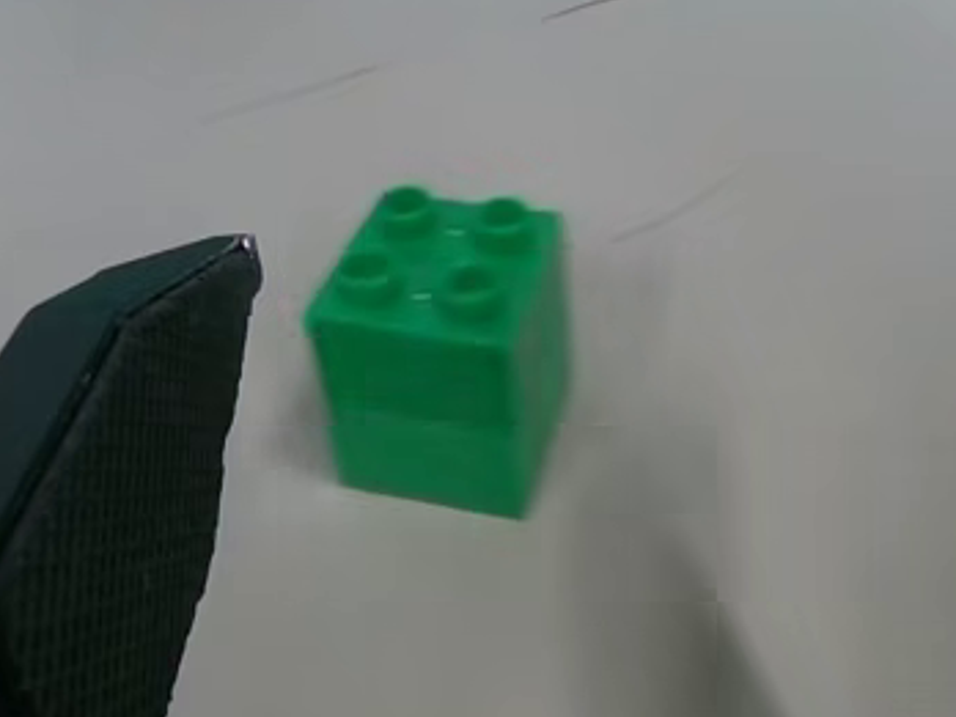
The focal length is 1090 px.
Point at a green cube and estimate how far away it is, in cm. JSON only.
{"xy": [438, 344], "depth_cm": 15.2}
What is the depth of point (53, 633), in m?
0.06
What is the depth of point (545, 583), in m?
0.15
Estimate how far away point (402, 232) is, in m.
0.17
